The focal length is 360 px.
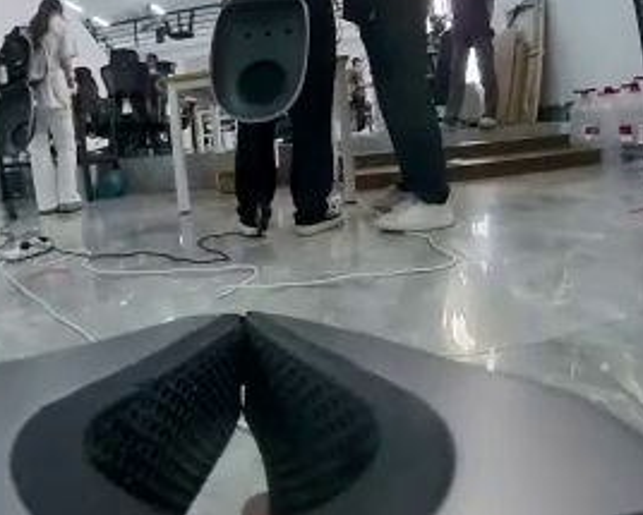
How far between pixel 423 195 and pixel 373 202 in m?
0.566

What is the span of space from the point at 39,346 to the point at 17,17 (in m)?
4.219

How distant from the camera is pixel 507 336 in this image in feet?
2.177

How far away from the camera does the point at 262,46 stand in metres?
1.045

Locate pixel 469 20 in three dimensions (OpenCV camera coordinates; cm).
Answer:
(133.6, -186.1, 257.9)

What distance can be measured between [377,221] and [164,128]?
3316mm

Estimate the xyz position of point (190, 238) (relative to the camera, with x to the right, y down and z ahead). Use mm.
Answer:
(-513, -59, 1405)

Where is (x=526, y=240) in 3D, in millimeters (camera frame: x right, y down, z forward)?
(633, -23, 1118)

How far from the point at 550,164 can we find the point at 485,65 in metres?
1.097

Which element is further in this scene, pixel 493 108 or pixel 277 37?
pixel 493 108

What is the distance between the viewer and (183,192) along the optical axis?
6.167 feet

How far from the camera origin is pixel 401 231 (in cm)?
133.0

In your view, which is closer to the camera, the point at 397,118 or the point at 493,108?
the point at 397,118

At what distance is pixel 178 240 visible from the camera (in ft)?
4.502

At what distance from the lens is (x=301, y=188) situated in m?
1.340

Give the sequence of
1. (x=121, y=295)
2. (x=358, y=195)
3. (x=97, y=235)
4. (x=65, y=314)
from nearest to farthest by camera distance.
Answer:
1. (x=65, y=314)
2. (x=121, y=295)
3. (x=97, y=235)
4. (x=358, y=195)

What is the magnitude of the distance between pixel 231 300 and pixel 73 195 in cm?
189.8

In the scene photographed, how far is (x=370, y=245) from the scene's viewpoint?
1219 mm

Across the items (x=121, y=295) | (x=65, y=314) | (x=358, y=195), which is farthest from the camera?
(x=358, y=195)

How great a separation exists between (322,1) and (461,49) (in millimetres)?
2279

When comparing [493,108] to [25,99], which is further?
[493,108]

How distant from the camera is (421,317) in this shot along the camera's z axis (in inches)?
30.25

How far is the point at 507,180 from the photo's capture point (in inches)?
82.69
